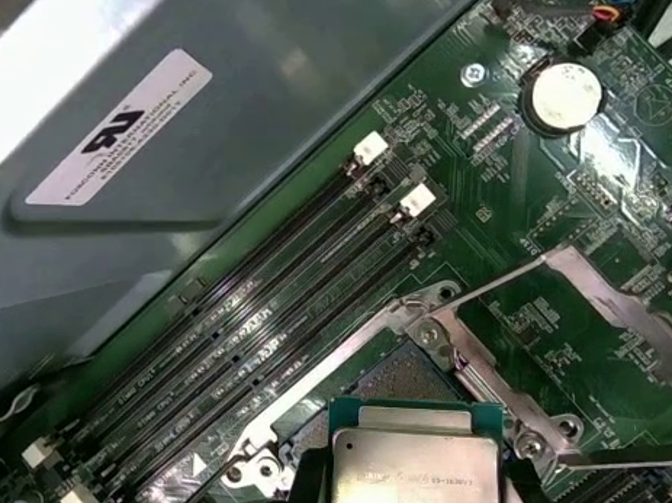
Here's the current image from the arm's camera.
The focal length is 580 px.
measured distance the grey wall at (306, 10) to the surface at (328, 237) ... 10 cm
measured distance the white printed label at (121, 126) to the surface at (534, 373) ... 15 cm
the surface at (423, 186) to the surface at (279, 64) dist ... 8 cm
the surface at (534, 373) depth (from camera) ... 19 cm
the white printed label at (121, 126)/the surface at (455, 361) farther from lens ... the surface at (455, 361)
